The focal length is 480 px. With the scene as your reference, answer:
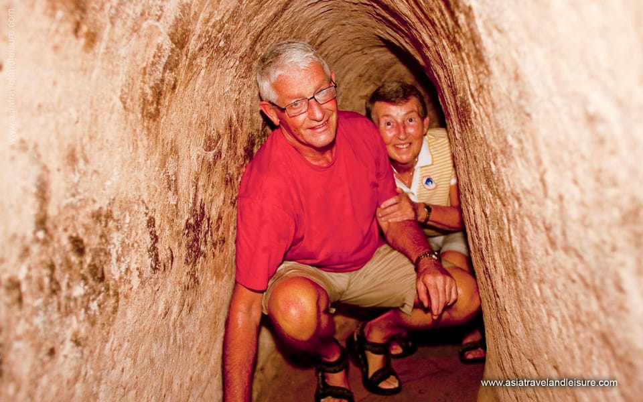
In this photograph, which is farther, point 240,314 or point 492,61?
point 240,314

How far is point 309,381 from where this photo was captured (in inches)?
123

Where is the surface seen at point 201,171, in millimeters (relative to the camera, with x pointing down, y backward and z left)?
(-139, -2258, 561)

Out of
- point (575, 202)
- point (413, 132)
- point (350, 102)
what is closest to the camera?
point (575, 202)

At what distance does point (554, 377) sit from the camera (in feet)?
5.32

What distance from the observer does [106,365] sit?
1.68 m

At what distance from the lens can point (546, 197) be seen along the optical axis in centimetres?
143

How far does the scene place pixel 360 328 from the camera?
326cm

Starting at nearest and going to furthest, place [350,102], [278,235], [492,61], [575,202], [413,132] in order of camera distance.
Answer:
[575,202], [492,61], [278,235], [413,132], [350,102]

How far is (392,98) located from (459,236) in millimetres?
1025

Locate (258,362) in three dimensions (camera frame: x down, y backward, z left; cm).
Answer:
(102, -304, 40)

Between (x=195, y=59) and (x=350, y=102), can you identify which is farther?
(x=350, y=102)

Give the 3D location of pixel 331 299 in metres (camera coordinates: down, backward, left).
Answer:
(0.57, -2.82, -0.06)

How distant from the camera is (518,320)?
1841 mm

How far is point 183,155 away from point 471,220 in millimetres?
1362

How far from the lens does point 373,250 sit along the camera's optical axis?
9.67ft

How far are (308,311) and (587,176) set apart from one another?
4.93 ft

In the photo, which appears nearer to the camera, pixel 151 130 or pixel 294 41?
pixel 151 130

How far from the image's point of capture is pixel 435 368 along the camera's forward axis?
3.12m

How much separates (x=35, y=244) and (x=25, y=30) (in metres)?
0.58

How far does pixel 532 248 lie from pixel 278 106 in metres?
1.44

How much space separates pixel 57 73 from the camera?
1.38m

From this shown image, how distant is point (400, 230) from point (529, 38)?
169 centimetres
